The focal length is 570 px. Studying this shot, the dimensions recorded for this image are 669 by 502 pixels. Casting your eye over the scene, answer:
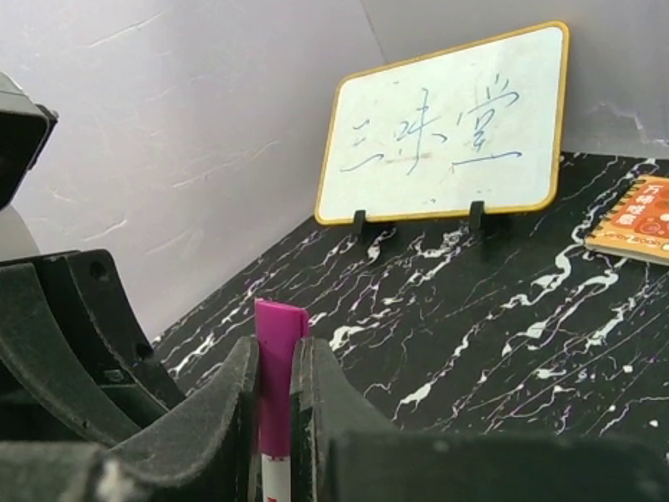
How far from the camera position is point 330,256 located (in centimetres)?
70.2

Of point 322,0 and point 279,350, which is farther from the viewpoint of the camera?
point 322,0

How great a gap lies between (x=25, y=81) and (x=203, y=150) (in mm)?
218

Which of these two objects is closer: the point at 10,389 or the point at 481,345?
the point at 10,389

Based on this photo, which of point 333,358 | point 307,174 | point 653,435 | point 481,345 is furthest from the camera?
point 307,174

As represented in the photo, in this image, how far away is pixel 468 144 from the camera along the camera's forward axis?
0.629 meters

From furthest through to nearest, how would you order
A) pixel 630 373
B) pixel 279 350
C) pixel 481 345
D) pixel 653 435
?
pixel 481 345 → pixel 630 373 → pixel 653 435 → pixel 279 350

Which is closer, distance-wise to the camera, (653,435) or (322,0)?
(653,435)

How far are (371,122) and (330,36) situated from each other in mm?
173

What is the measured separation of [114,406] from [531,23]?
0.633m

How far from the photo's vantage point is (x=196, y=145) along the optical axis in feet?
2.418

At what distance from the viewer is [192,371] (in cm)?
62.5

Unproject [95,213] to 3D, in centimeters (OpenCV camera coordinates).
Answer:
(-29.3, -4.6, 68.6)

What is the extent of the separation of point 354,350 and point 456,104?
0.309 m

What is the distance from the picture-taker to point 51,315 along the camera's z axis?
163mm

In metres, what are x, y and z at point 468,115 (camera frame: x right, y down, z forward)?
(0.147, -0.149, 0.641)

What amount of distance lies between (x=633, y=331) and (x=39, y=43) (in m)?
0.649

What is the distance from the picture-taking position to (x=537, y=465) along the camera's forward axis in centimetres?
3.3

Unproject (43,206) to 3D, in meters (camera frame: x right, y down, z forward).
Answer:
(-0.342, -0.052, 0.654)

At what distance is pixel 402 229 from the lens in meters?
0.682

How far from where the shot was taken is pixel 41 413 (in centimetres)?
15.7

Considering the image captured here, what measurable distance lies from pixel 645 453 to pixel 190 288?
2.497 ft

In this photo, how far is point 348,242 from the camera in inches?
28.08
